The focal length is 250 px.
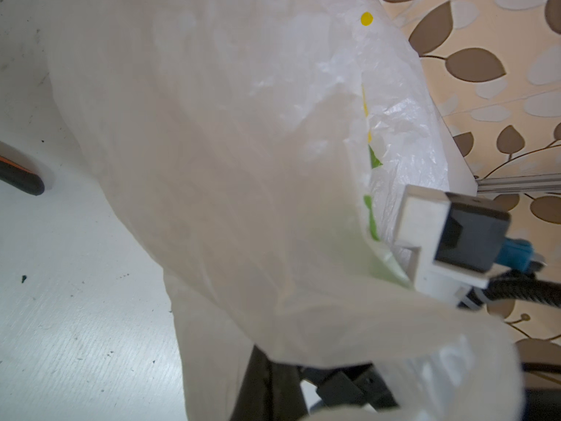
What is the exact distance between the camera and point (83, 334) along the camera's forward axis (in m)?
0.196

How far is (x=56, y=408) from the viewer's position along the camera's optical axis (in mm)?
186

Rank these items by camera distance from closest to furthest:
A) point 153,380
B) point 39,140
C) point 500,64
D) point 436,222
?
point 436,222
point 39,140
point 153,380
point 500,64

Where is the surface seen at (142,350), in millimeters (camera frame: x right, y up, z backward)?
(-129, -122, -223)

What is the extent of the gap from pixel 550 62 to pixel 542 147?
252mm

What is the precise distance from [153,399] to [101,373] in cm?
5.5

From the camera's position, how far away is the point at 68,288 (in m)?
0.191

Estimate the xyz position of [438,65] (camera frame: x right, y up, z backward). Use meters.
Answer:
(0.348, 0.299, -0.555)

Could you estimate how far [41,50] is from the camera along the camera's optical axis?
18.1 cm

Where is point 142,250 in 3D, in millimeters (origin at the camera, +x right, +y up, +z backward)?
(-128, -34, -223)

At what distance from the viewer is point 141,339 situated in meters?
0.222

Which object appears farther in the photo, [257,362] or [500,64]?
[500,64]

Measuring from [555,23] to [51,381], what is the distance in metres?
0.804

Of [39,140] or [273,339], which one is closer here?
[273,339]

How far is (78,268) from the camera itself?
19.4 cm

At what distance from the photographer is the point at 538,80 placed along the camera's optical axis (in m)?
0.512

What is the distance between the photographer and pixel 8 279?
17.0 centimetres

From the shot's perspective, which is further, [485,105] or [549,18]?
[485,105]

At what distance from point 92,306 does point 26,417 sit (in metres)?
0.081

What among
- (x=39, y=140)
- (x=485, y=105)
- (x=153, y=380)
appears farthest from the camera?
(x=485, y=105)

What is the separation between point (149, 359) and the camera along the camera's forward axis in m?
0.227

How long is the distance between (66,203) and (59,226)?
0.058 ft

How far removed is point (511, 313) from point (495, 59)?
1.933ft
